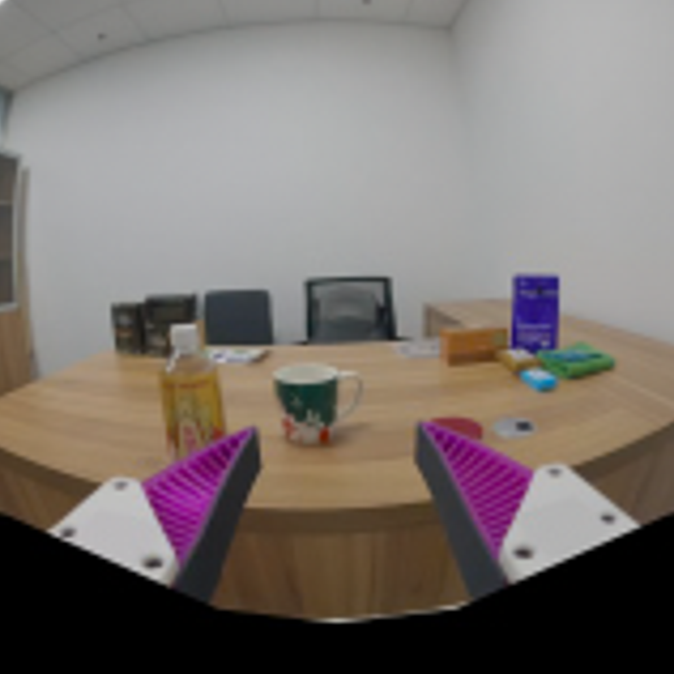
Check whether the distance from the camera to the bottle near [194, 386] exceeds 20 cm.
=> Yes.
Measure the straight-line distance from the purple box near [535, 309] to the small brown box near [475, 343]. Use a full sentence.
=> The purple box near [535, 309] and the small brown box near [475, 343] sit about 17.3 cm from each other.
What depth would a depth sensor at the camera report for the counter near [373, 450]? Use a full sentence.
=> From where the picture was taken, the counter near [373, 450] is about 47.6 cm away.
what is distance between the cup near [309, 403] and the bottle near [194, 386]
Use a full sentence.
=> distance from the cup near [309, 403] to the bottle near [194, 386] is roughly 16.3 cm
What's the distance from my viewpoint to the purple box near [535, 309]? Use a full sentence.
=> The camera sees the purple box near [535, 309] at a depth of 79.7 cm.
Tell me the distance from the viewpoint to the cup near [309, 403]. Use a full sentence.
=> From the look of it, the cup near [309, 403] is 47.5 cm from the camera.
